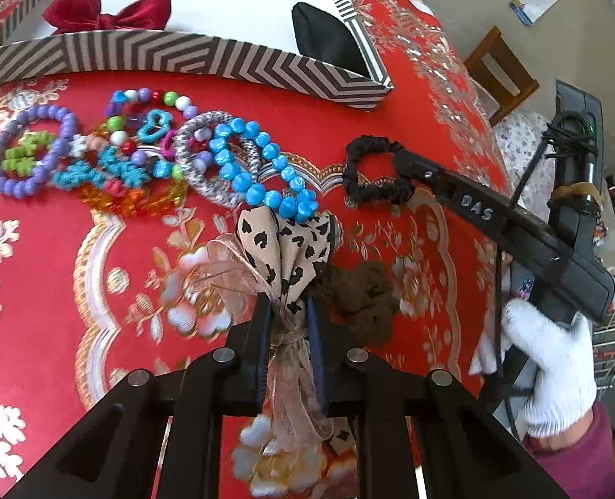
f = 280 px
(1) Estimate the camera's range to the point at 58,179. (Unit: inches) Use a full sentence.
Solution: The point at 58,179 sits 3.7 inches from the camera.
(2) Estimate the camera's range to the point at 237,253. (Unit: inches) Use a full sentence.
Solution: The point at 237,253 sits 5.4 inches from the camera.
(3) Estimate the camera's range to the point at 467,175. (Unit: inches) Use a full sentence.
Solution: The point at 467,175 sits 11.7 inches from the camera.
(4) Estimate the camera's range to the point at 291,326. (Unit: inches) Use a full sentence.
Solution: The point at 291,326 sits 5.0 inches from the camera.
(5) Estimate the camera's range to the point at 476,148. (Unit: inches) Use a full sentence.
Solution: The point at 476,148 sits 13.5 inches from the camera.
(6) Estimate the camera's range to the point at 218,246. (Unit: inches) Use a full sentence.
Solution: The point at 218,246 sits 5.5 inches from the camera.
(7) How far away from the viewer does the point at 191,49 sit (inches)? Use a full sentence.
Solution: The range from the camera to the point at 191,49 is 5.0 inches.
(8) Tell me the distance between the point at 218,246 and the point at 237,253. (Unit: inches) Use a full sentence.
Solution: The direct distance between the point at 218,246 and the point at 237,253 works out to 0.5 inches.
